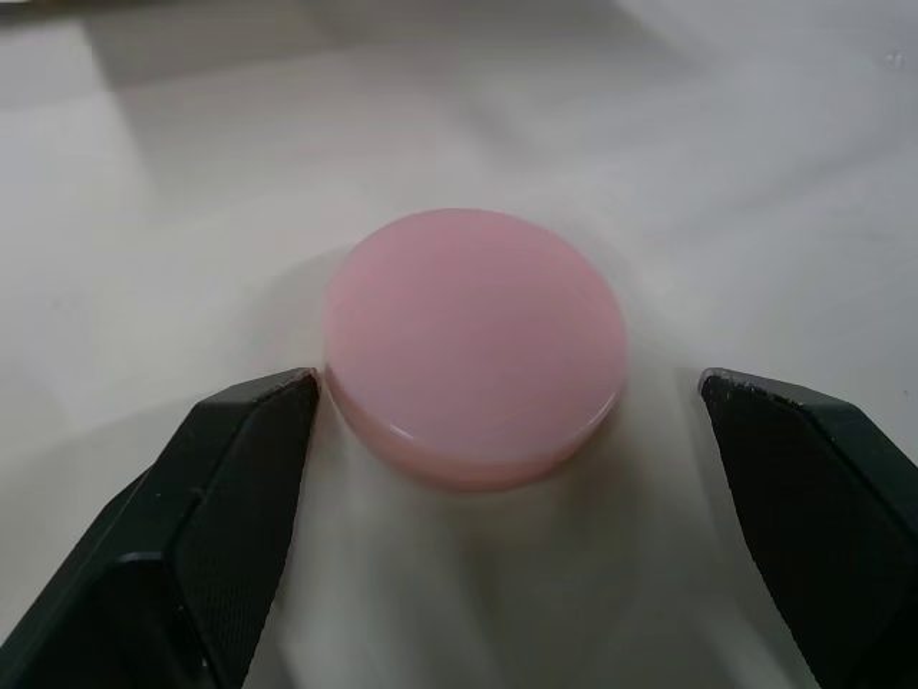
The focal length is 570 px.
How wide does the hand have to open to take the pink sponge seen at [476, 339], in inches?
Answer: 2.0in
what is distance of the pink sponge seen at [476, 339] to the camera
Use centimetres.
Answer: 9.3cm
